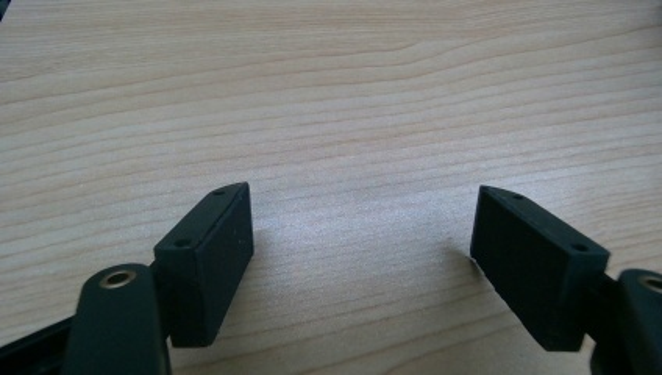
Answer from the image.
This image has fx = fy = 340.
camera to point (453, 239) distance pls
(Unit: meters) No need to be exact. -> 0.12 m
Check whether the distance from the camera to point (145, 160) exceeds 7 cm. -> yes
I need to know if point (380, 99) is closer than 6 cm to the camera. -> no
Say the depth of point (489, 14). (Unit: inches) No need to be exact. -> 7 in
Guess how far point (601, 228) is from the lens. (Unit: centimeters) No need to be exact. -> 12 cm
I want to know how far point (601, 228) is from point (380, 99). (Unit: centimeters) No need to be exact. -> 10 cm
